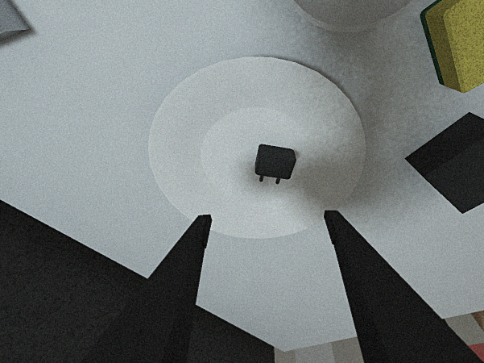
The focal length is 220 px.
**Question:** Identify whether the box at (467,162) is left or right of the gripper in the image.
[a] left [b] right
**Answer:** b

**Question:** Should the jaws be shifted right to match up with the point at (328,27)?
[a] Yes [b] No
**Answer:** a

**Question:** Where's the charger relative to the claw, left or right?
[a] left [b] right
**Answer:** b

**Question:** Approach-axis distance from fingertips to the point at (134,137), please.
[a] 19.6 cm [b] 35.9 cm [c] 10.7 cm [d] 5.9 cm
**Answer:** c

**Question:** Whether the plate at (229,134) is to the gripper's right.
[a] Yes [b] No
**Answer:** b

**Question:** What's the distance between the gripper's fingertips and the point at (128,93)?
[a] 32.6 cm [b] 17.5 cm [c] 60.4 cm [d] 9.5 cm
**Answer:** b

